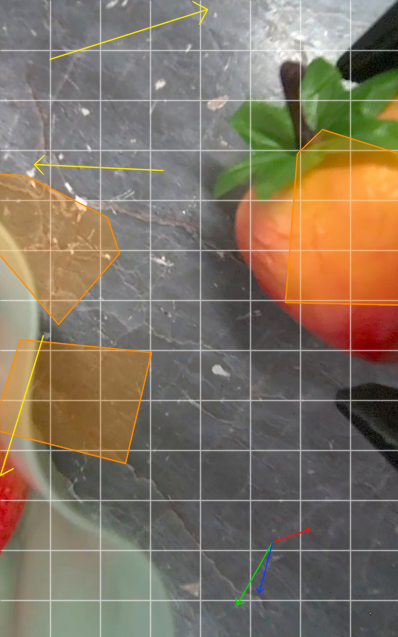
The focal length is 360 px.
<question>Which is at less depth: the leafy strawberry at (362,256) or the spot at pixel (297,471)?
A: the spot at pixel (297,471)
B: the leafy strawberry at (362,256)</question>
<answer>B</answer>
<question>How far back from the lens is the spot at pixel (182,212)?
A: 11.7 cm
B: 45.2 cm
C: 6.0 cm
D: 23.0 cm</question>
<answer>A</answer>
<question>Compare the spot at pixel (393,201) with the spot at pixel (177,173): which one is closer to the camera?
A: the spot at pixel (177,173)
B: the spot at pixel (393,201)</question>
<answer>B</answer>
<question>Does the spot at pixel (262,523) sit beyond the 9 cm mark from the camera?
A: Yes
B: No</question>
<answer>A</answer>
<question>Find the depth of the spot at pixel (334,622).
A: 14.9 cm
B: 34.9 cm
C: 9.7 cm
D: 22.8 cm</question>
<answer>A</answer>
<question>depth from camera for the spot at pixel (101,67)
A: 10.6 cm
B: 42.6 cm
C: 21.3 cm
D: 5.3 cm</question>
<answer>A</answer>
